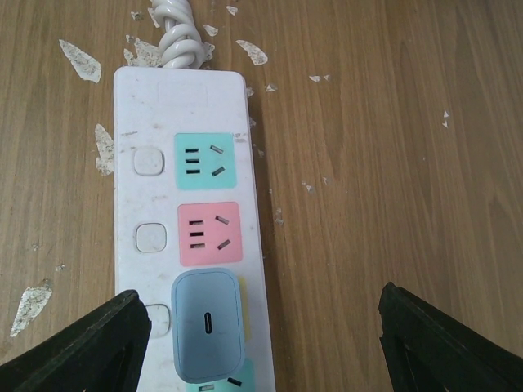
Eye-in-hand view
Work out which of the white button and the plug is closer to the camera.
the plug
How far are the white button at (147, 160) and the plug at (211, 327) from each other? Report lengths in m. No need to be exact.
Straight line: 0.10 meters.
